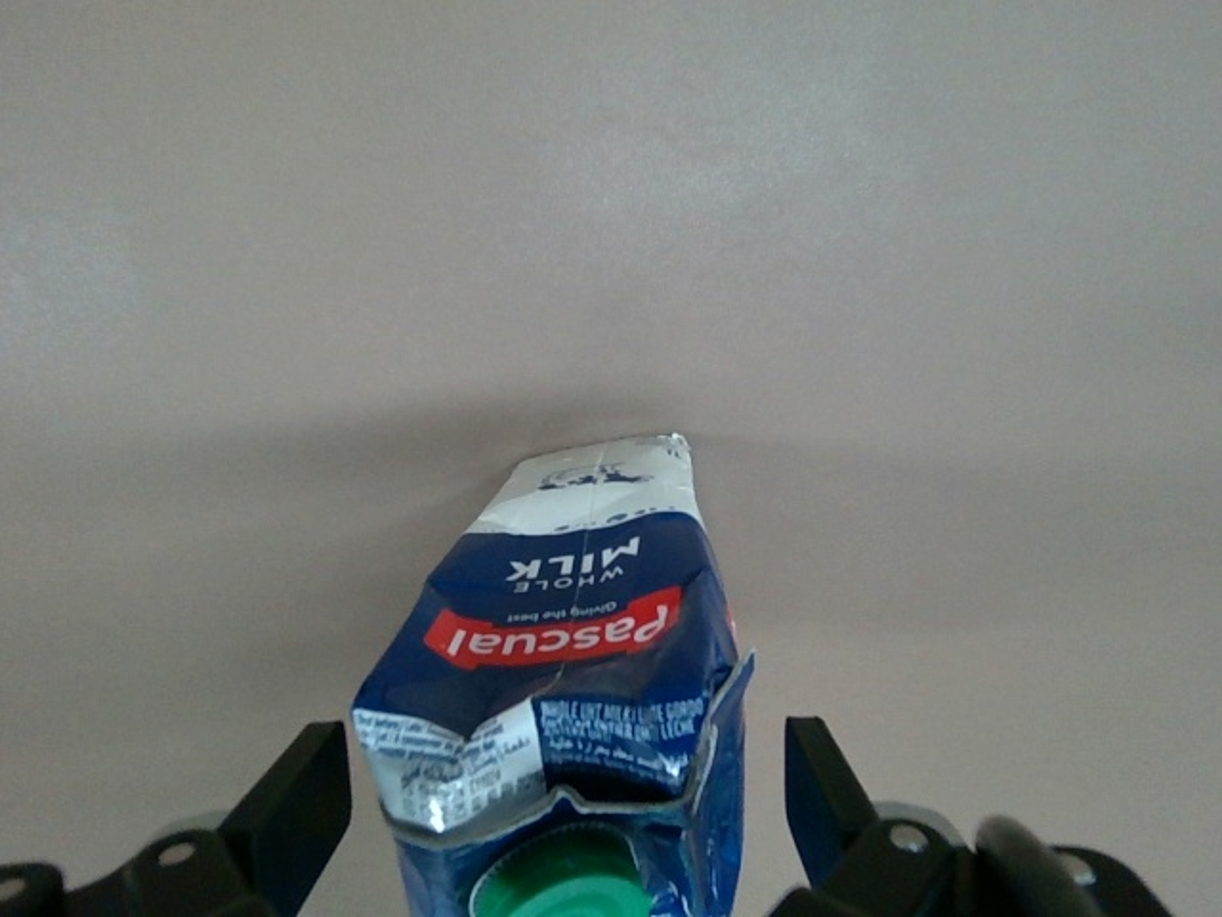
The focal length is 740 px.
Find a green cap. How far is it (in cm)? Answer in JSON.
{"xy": [579, 870], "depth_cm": 12.7}
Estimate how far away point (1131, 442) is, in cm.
31.7
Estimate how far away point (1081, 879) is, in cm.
9.2
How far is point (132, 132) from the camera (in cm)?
28.5
